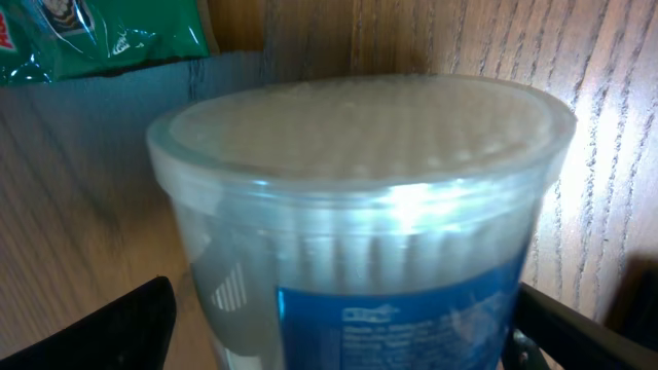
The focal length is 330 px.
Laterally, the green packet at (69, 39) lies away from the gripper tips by 7.4 centimeters left.
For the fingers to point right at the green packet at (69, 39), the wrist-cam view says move up.
